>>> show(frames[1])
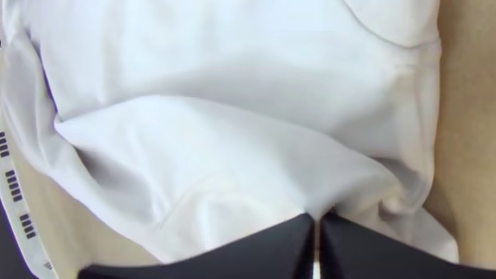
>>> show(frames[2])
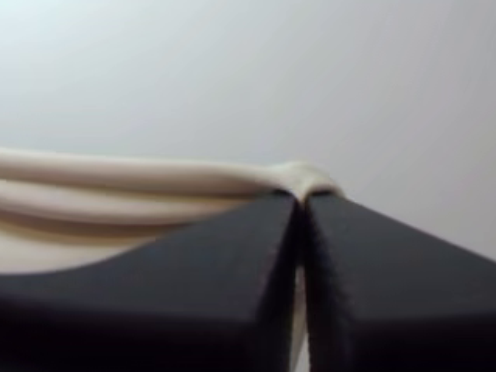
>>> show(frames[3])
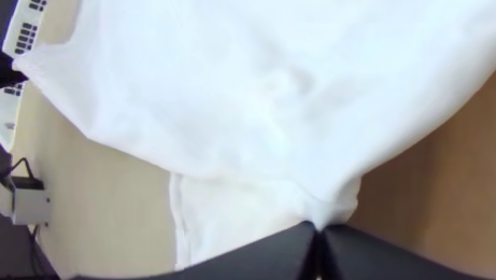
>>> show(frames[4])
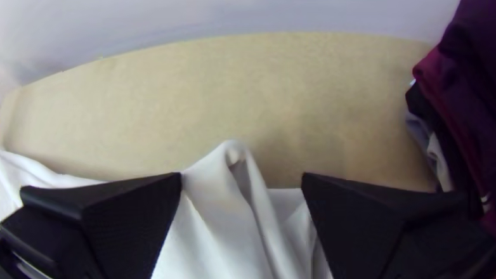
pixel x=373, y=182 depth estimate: 5.1 inches
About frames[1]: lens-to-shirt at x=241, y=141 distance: 6.1 inches
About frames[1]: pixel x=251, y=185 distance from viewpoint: 6.1 inches
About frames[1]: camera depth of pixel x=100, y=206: 9.7 inches
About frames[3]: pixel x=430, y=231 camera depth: 6.7 inches
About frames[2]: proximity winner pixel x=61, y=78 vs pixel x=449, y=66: pixel x=449, y=66
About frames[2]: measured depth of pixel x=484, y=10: 27.5 inches
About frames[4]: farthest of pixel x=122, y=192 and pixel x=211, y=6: pixel x=211, y=6
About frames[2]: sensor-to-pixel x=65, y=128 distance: 41.2 inches
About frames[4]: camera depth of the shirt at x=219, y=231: 4.6 inches
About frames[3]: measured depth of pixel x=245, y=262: 2.7 inches
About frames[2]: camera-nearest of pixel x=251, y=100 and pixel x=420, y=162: pixel x=420, y=162
